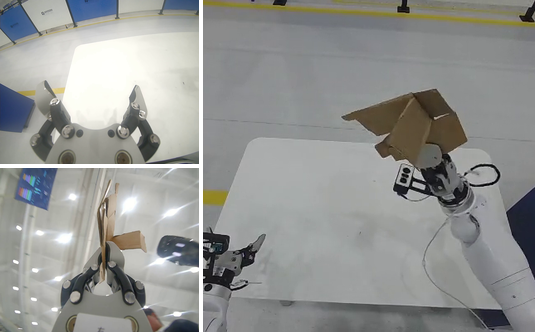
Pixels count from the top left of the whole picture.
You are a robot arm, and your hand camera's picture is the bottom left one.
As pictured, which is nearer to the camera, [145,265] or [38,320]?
[145,265]

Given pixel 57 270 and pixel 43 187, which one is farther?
pixel 57 270

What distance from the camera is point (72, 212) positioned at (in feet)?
10.94

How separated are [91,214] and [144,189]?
2.44m

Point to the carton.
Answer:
[108,219]

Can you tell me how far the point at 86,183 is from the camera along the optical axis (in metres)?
3.35

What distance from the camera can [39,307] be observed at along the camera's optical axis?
3.88 m

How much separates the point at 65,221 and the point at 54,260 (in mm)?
1972

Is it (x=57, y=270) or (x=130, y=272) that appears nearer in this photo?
(x=130, y=272)

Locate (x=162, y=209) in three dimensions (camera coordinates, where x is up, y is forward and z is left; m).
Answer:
(1.478, 2.903, -2.456)

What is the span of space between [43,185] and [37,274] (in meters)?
4.10

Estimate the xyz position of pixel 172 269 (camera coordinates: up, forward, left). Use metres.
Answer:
(-0.944, 2.940, -2.890)

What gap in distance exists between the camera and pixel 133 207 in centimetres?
311.4

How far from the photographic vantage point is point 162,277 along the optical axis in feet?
9.93

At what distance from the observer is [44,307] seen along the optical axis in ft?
12.75

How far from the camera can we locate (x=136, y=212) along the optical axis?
310.6 cm

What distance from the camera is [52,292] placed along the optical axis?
3812 mm

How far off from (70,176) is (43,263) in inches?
172.46
